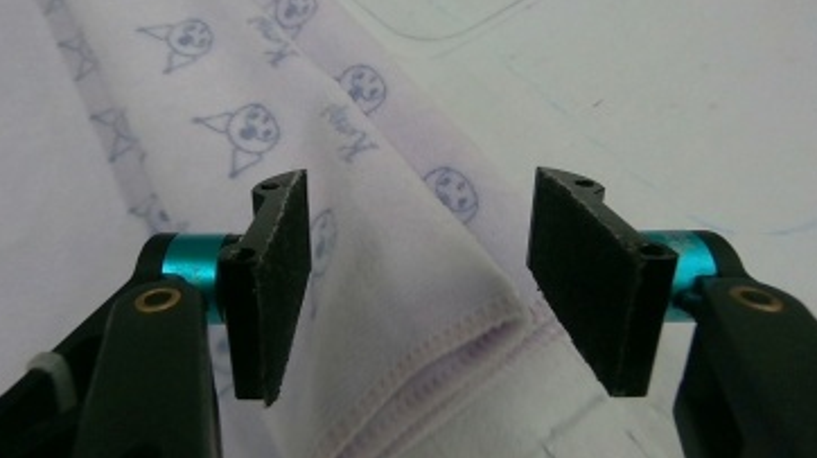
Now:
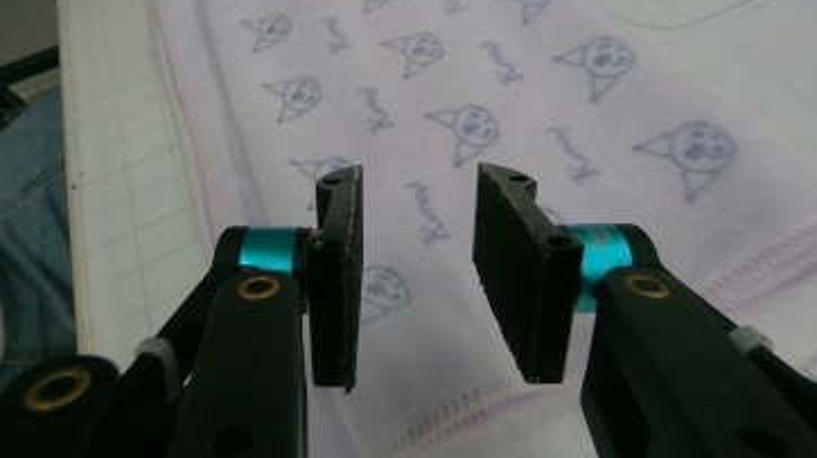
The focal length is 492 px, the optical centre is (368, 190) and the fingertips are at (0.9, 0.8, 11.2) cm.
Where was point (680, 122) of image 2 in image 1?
[429, 166]
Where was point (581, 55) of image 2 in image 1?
[337, 85]
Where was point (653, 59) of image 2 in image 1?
[405, 92]
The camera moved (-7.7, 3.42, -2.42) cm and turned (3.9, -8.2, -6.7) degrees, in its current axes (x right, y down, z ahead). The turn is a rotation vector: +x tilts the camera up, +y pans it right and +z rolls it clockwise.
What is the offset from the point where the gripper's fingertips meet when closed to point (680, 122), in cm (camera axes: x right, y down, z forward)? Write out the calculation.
In image 1: (429, 166)
Lens distortion: small
With the camera's turn undone = (429, 166) rotated by (-3.9, 8.2, 6.7) degrees = (503, 211)
Parallax in x = 503 - 680 = -177 px
Pixels from centre = 503 - 368 = 135 px
Depth = (focal length * move right - pixels from centre * move ahead) / parallax = (492 * (-7.7) - 135 * (-2.42)) / (-177) = (-3788.4 - (-326.7)) / (-177) = -3461.7 / (-177) = 19.6 cm
Right of the camera = (x - centre x) * depth / focal length = (680 - 368) * 19.6 / 492 = 12.4 cm
Down from the camera = (y - centre y) * depth / focal length = (122 - 190) * 19.6 / 492 = -2.7 cm
Offset = (right, down, depth) - fingertips = (12.4, -2.7, 19.6) - (0.9, 0.8, 11.2) = (11.5, -3.5, 8.4) cm
Between the fingers? no
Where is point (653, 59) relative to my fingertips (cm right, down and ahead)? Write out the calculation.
In image 1: (405, 92)
Lens distortion: small
With the camera's turn undone = (405, 92) rotated by (-3.9, 8.2, 6.7) degrees = (486, 134)
Parallax in x = 486 - 653 = -167 px
Pixels from centre = 486 - 368 = 118 px
Depth = (focal length * move right - pixels from centre * move ahead) / parallax = (492 * (-7.7) - 118 * (-2.42)) / (-167) = (-3788.4 - (-285.56)) / (-167) = -3502.84 / (-167) = 21.0 cm
Right of the camera: about 12.3 cm
Down from the camera: about -5.7 cm
Offset = (right, down, depth) - fingertips = (12.3, -5.7, 21.0) - (0.9, 0.8, 11.2) = (11.4, -6.5, 9.8) cm
Between the fingers? no
